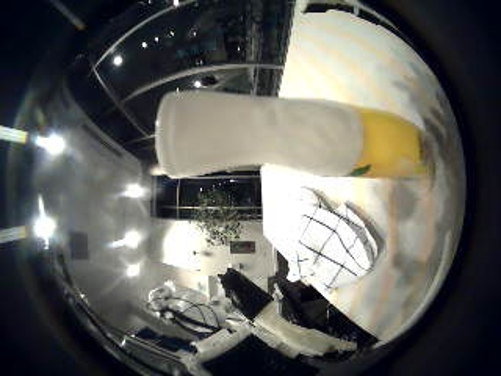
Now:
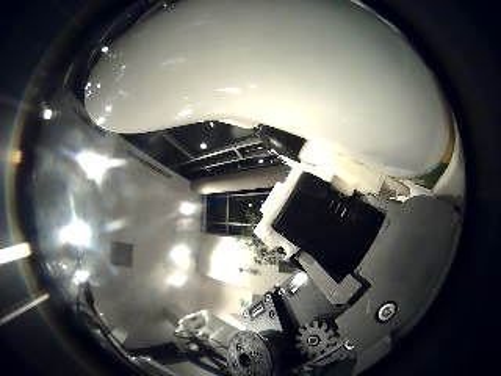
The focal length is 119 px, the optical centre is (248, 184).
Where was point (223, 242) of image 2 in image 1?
[174, 226]
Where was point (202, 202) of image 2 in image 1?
[152, 185]
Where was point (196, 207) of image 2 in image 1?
[146, 190]
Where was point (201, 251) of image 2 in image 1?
[153, 237]
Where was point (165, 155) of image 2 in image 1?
[117, 131]
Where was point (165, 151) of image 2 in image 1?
[118, 126]
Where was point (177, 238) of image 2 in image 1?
[129, 225]
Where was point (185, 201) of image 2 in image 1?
[135, 183]
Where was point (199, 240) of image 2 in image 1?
[150, 225]
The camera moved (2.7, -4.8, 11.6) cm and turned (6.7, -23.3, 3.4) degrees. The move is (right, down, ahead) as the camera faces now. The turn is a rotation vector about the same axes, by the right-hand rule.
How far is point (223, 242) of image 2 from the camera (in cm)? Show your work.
Match in image 1: (174, 226)
Lens distortion: too large to triangulate
Depth by eye ~ 347.9 cm
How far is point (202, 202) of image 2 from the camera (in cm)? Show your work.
Match in image 1: (152, 185)
Lens distortion: too large to triangulate
Depth by eye ~ 396.8 cm
